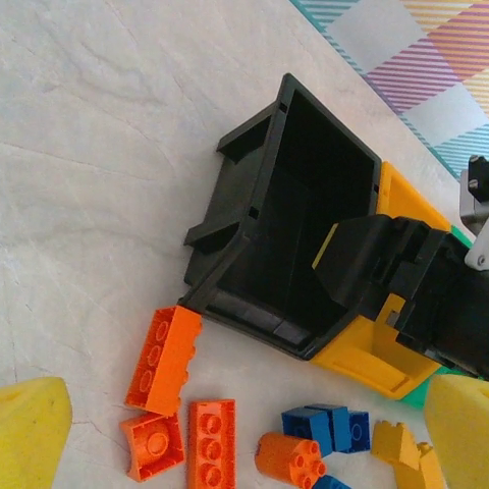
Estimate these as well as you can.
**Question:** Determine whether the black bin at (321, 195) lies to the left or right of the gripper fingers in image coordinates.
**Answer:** right

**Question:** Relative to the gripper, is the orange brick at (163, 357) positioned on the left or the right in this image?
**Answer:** left

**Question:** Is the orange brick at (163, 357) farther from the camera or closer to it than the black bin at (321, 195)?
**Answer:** closer

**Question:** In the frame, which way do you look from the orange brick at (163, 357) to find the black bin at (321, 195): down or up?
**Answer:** up

